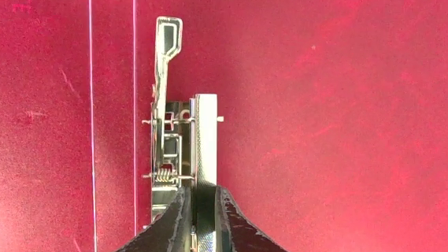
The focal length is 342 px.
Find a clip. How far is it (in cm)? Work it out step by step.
Pixel: (205, 138)
Endpoints: (150, 157), (216, 160)
Size in the image = sqrt((216 - 150)^2 + (160 - 157)^2) = 66 px
Actual size: about 2.8 cm
Distance = focal length * actual size / size in the image = 342 * 2.8 / 66 = 14.5 cm
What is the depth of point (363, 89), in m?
0.17
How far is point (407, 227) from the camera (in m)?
0.19
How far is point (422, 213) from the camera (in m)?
0.19
